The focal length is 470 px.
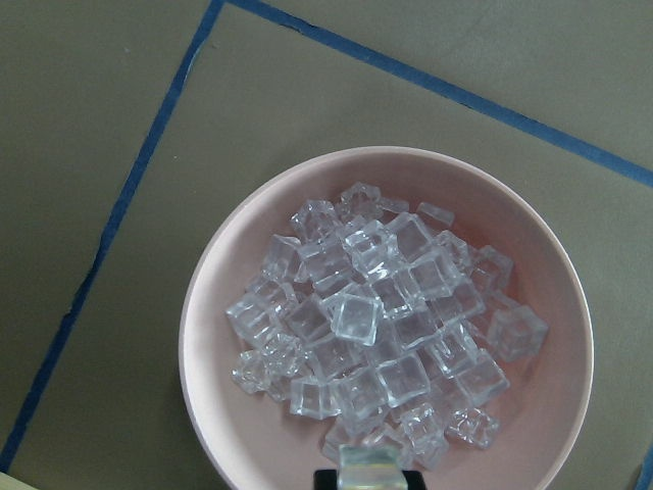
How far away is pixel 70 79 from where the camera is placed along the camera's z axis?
342mm

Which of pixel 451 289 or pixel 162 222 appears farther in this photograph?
pixel 162 222

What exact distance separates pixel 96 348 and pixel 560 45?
1.283 feet

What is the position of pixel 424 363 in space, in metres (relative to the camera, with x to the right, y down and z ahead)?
(0.054, 0.067, 0.264)

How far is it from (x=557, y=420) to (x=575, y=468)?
11.8cm

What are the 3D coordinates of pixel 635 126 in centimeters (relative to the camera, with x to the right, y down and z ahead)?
(21.2, -8.1, 32.4)

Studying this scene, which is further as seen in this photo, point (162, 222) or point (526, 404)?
point (162, 222)

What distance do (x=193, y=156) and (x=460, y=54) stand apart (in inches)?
7.95

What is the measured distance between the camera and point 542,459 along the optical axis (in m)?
0.237

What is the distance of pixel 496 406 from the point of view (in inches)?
10.68

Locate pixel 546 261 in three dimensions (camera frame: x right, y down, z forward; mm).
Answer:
(111, 9, 241)

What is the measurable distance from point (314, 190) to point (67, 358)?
0.734ft

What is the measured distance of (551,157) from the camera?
32.7 centimetres

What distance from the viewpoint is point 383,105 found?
332mm

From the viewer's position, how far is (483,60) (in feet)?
1.082

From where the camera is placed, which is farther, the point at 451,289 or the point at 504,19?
the point at 504,19

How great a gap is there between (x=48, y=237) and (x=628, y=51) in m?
0.430

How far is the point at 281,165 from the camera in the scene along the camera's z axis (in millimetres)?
334

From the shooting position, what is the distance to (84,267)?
0.339m

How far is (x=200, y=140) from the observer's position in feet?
1.107

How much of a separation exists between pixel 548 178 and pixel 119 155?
11.94 inches
